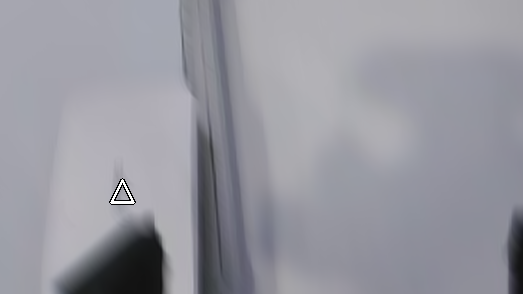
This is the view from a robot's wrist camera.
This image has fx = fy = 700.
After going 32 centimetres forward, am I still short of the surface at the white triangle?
No.

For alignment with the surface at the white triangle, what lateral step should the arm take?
It comes to 8.9 centimetres left.

